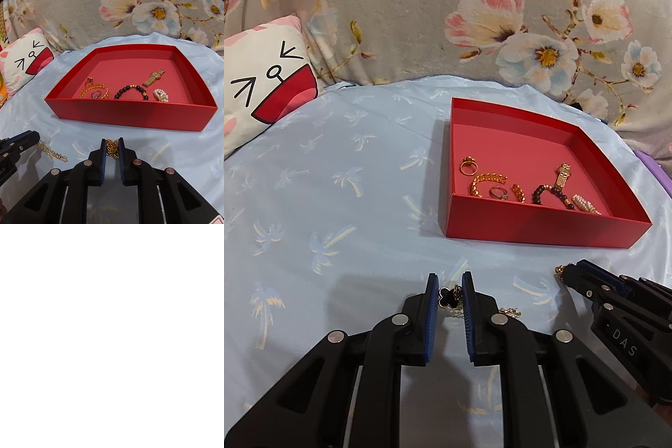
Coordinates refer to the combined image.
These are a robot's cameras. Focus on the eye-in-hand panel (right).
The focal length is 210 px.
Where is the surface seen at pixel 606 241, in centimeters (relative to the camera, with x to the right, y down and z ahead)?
(17.2, 1.9, 18.3)

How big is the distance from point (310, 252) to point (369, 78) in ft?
1.69

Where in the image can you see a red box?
[535,230]

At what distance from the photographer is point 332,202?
19.1 cm

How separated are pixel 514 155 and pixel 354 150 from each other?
22.3 cm

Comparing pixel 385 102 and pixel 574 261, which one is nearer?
pixel 574 261

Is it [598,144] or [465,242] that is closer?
[465,242]

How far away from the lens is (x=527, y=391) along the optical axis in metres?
0.04

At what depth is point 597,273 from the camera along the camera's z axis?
14.4cm

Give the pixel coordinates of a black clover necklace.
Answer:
(448, 297)

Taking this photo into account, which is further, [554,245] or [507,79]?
[507,79]

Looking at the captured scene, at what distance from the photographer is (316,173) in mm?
217

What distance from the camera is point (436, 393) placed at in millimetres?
102

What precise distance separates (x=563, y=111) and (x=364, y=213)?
0.52 m

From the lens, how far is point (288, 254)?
14.7cm

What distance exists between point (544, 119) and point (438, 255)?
30.7 centimetres

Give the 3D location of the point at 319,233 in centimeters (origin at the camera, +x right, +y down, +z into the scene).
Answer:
(-11.6, 0.9, 16.5)

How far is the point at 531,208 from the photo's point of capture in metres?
0.15

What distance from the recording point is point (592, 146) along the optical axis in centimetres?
27.9

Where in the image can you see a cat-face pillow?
[248,100]
